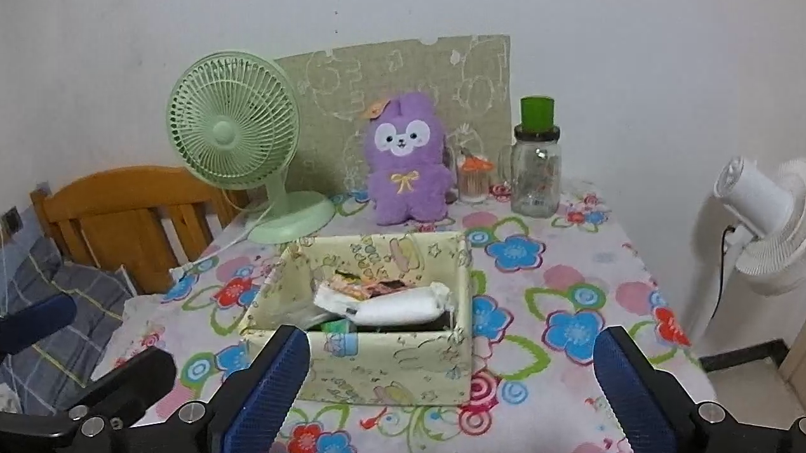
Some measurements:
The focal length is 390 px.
the white soft pack at (400, 307) → the white floor fan at (772, 221) length	682 mm
width of the purple plush rabbit in scene	123 mm
more distant: the yellow cartoon-print box or the purple plush rabbit	the purple plush rabbit
